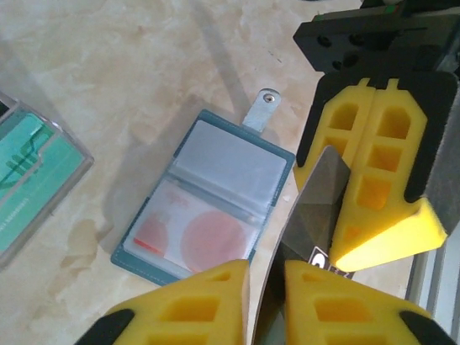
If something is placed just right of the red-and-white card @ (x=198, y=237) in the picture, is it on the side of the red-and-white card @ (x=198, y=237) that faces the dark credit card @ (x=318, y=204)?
Yes.
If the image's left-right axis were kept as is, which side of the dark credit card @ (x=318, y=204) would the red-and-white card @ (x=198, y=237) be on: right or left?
Left.
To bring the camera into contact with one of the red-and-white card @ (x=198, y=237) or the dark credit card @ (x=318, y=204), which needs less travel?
The dark credit card.
